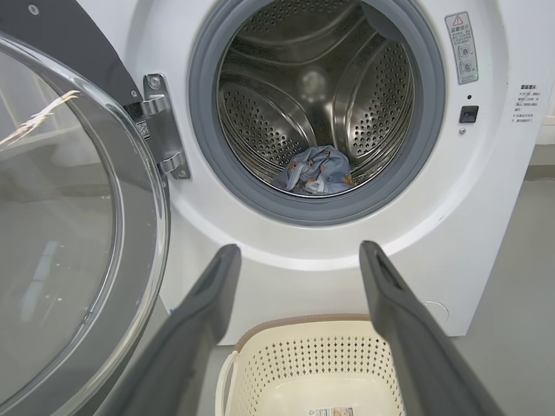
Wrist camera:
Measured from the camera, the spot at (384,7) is 29 centimeters away.
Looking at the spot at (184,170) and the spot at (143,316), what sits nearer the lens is the spot at (143,316).
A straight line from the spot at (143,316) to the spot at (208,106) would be 24 centimeters long.
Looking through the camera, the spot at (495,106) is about 32 centimeters away.
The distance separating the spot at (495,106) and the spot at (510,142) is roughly 5 centimeters.
